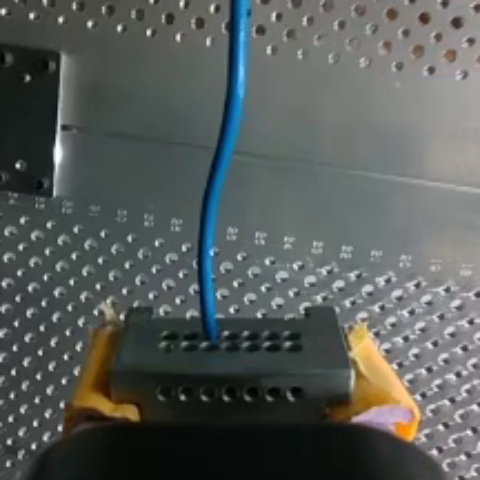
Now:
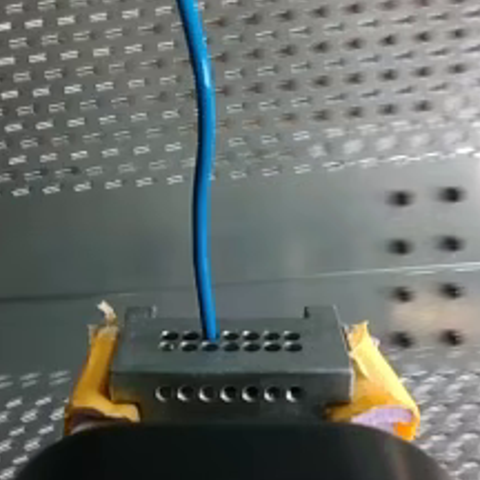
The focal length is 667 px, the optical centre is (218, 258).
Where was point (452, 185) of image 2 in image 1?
out of view
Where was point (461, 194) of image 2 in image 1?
out of view
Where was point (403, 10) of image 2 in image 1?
out of view
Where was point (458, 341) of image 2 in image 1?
out of view
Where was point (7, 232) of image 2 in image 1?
[308, 94]
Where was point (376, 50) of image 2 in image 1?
out of view
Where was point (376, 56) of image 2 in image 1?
out of view
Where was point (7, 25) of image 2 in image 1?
out of view
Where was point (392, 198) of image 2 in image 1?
out of view
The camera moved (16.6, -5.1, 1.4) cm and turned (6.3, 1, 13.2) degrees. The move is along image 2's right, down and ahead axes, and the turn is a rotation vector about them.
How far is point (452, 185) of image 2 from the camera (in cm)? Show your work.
In image 1: out of view, so can't triangulate
Estimated depth ≈ 41.0 cm
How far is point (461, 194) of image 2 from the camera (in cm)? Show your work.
In image 1: out of view, so can't triangulate
Estimated depth ≈ 41.1 cm
